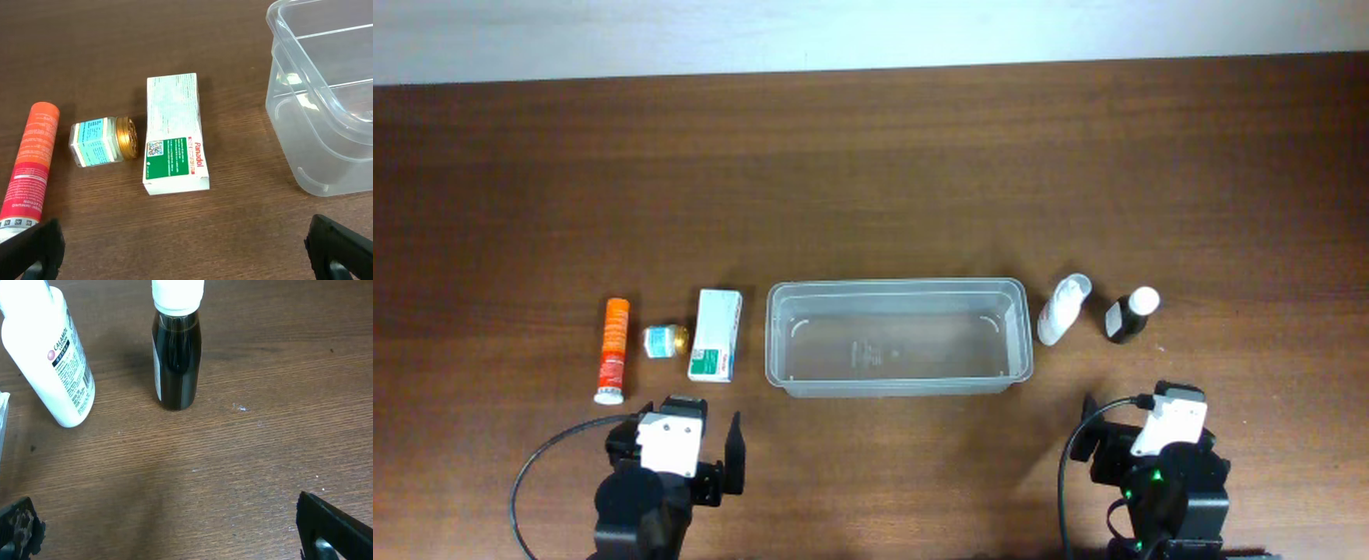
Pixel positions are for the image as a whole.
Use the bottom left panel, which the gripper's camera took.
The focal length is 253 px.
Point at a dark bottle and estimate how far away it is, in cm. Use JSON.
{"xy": [176, 354], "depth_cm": 17.1}
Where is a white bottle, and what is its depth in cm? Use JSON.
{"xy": [53, 358], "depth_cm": 15.7}
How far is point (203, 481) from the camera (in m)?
0.19
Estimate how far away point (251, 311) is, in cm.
29.3
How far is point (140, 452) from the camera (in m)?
0.21
